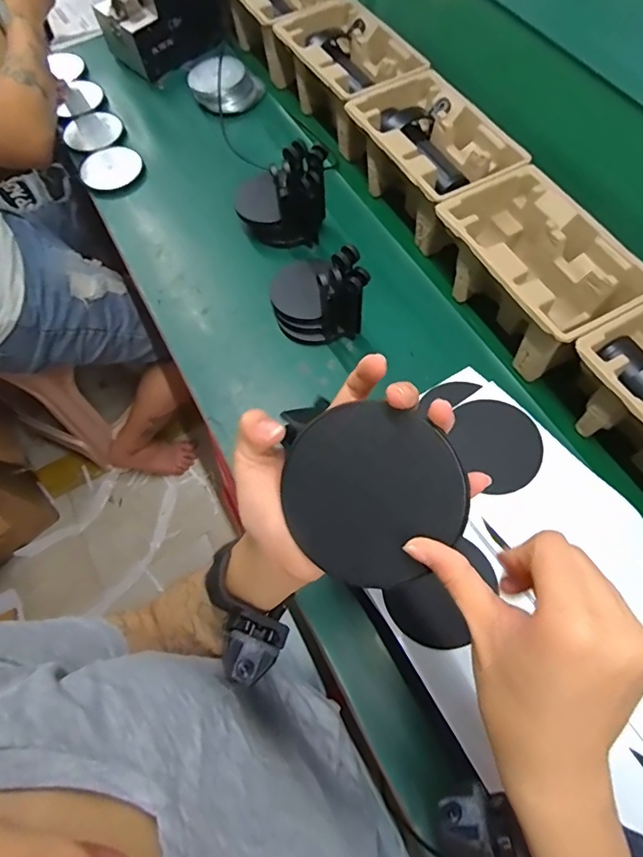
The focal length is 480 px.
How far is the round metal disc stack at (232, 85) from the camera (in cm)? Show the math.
Opposite edges: (187, 85), (264, 85)
Physical size ≈ 13.1 cm
Size in the image = 264 − 187 = 77 px
Depth = focal length × physical size ÷ size in the image = 480 × 13.1 ÷ 77 = 81.7 cm
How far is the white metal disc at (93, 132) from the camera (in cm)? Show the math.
Opposite edges: (63, 140), (122, 123)
Physical size ≈ 10.3 cm
Size in the image = √((122 − 63)² + (140 − 123)²) = 61 px
Depth = focal length × physical size ÷ size in the image = 480 × 10.3 ÷ 61 = 81.0 cm
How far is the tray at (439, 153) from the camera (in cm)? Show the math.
Opposite edges: (346, 107), (530, 159)
Physical size ≈ 27.1 cm
Size in the image = √((530 − 346)² + (159 − 107)²) = 191 px
Depth = focal length × physical size ÷ size in the image = 480 × 27.1 ÷ 191 = 68.1 cm
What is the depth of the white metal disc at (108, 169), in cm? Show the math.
Opposite edges: (79, 169), (143, 169)
Physical size ≈ 10.2 cm
Size in the image = 143 − 79 = 64 px
Depth = focal length × physical size ÷ size in the image = 480 × 10.2 ÷ 64 = 76.5 cm
